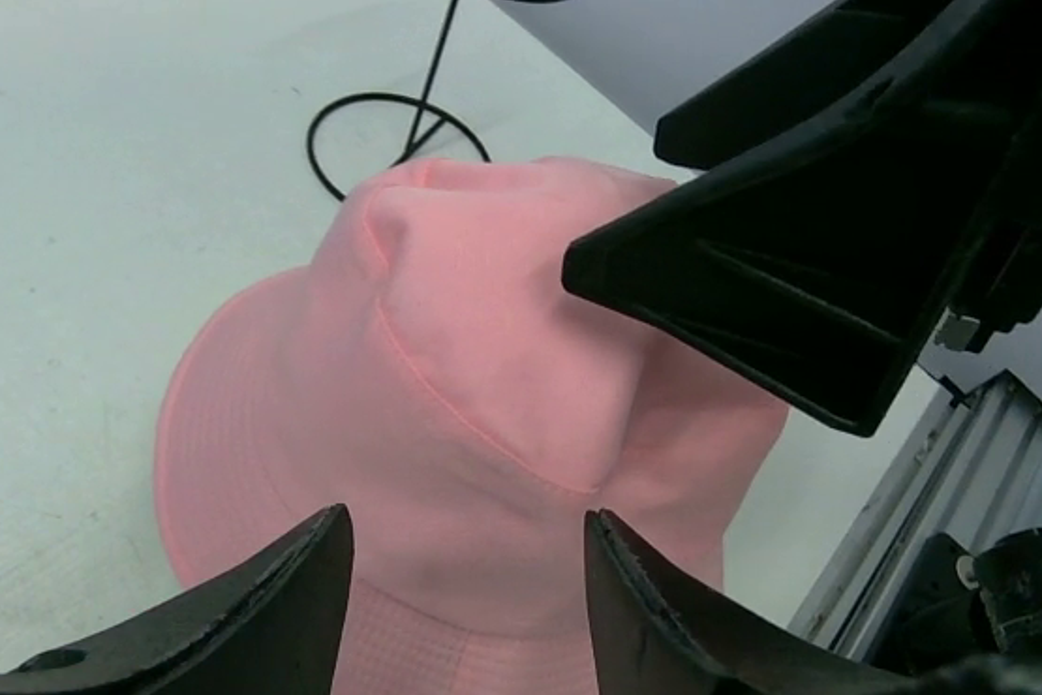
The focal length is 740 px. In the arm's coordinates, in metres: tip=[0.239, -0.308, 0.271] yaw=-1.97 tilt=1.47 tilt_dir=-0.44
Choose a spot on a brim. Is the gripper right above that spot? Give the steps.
Brim: at (444, 673)
Going straight down, the gripper lands at: (366, 686)
Gap right in the picture ~ 0.026 m
Gap up in the picture ~ 0.005 m
Picture right, in the arm's axes = (cos(yaw), sin(yaw)) = (cos(-1.97), sin(-1.97)) = (-0.389, -0.921)
Picture up, in the arm's axes = (-sin(yaw), cos(yaw)) = (0.921, -0.389)
Move = gap right * picture right + gap up * picture up = 0.026 * (-0.389, -0.921) + 0.005 * (0.921, -0.389) = (-0.006, -0.026) m
New position = tip + move = (0.239, -0.308) + (-0.006, -0.026) = (0.233, -0.334) m
Distance to move = sqrt((-0.006)**2 + (-0.026)**2) = 0.027 m
Lined up (within 0.02 m)? 0.027 >= 0.02, so no
